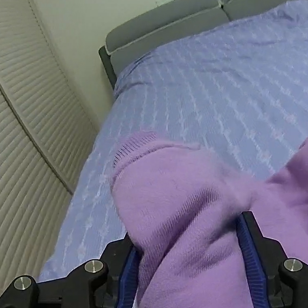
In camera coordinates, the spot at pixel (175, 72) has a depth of 1.08 meters.
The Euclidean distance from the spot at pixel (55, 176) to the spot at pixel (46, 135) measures 0.23 meters.
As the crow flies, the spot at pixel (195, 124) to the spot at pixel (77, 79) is 1.53 meters.
